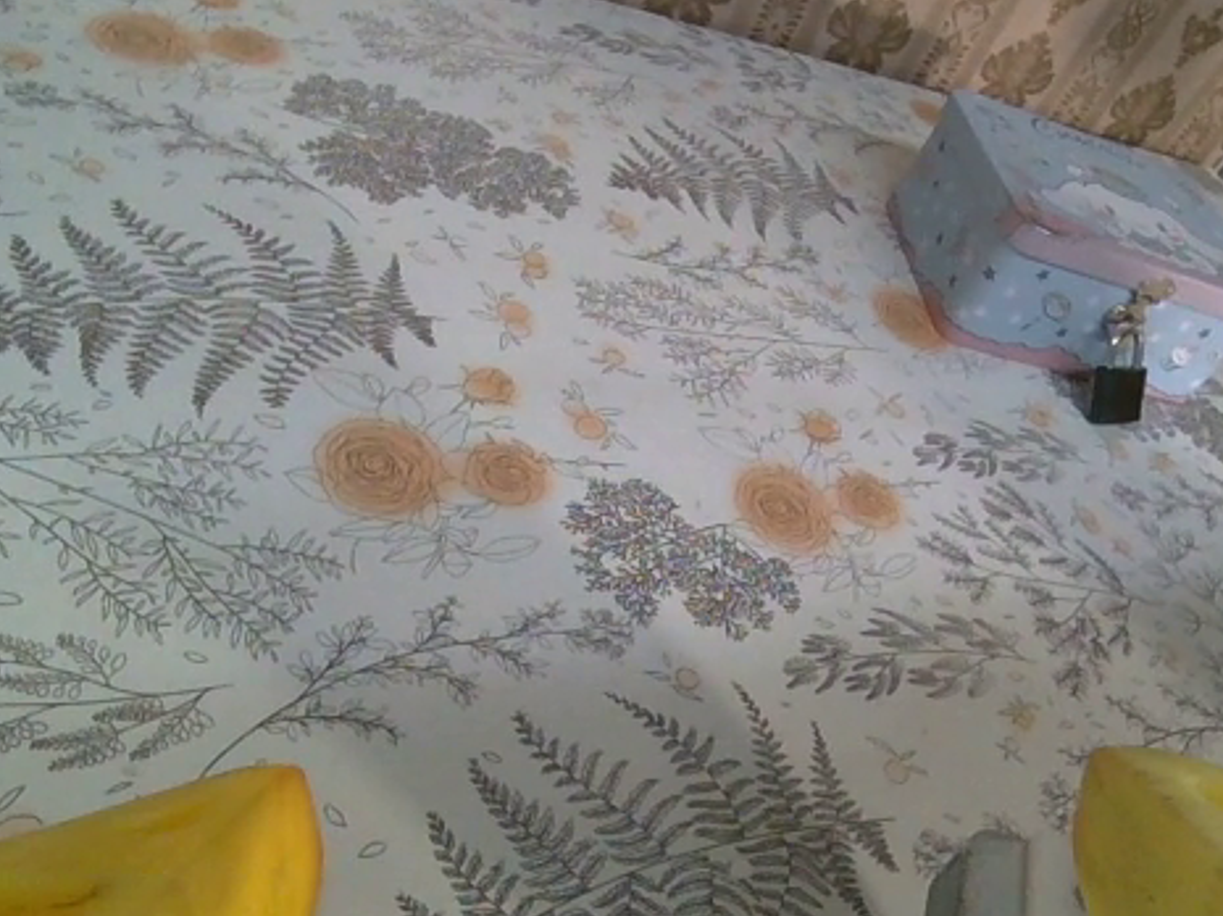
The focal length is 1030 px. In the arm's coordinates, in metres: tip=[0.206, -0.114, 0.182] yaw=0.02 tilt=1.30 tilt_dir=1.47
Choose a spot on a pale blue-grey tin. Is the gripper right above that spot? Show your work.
Pale blue-grey tin: pixel (1063, 248)
Going straight down, the gripper lands: below the image
Offset right in the image ≈ 0.231 m
Offset up in the image ≈ 0.359 m
Image right, in the arm's axes = (cos(yaw), sin(yaw)) = (cos(0.02), sin(0.02)) = (1.000, 0.020)
Image up, in the arm's axes = (-sin(yaw), cos(yaw)) = (-0.020, 1.000)
Move = offset right × image right + offset up × image up = 0.231 × (1.000, 0.020) + 0.359 × (-0.020, 1.000) = (0.224, 0.364) m
Goal = tip + move = (0.206, -0.114) + (0.224, 0.364) = (0.430, 0.250) m
Distance to move = √(0.224² + 0.364²) = 0.427 m
Lined up (within 0.02 m)? 0.427 ≥ 0.02, so no
